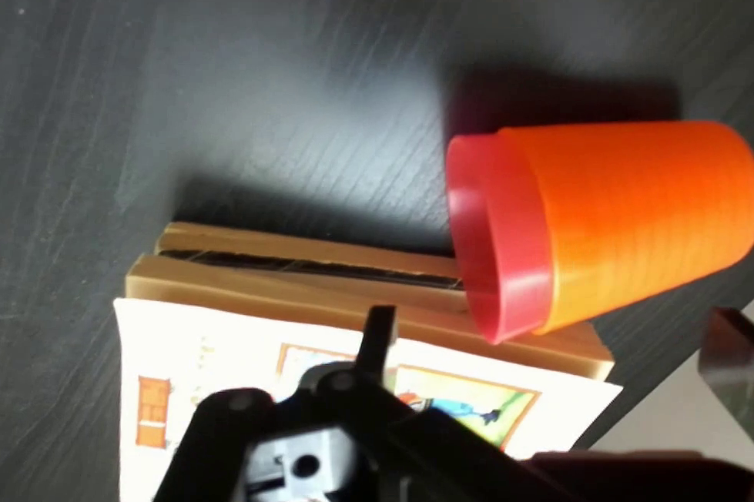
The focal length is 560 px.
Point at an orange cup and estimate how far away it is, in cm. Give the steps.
Location: (644, 212)
Edge pixels: (623, 123), (655, 292)
Span in the image = √((655 - 623)² + (292 - 123)²) = 172 px
Actual span ≈ 6.2 cm
Depth = focal length × actual span / span in the image = 560 × 6.2 / 172 = 20.2 cm
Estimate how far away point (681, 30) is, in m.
0.221
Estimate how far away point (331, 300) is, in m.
0.224
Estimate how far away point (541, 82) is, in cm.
22.7
